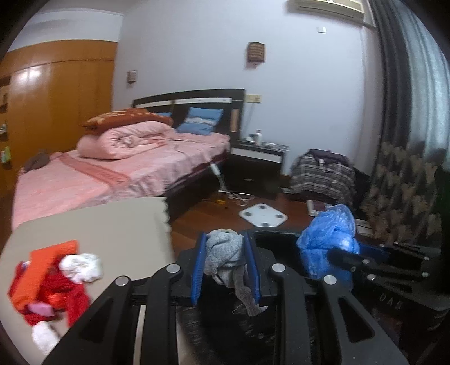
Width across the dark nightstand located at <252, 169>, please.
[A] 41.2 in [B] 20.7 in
B
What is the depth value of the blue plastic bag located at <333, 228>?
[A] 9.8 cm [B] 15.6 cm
B
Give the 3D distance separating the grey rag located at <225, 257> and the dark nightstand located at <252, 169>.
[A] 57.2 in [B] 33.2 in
A
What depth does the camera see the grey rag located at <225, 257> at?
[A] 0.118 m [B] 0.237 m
A
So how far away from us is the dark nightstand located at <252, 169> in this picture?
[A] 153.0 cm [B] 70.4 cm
A
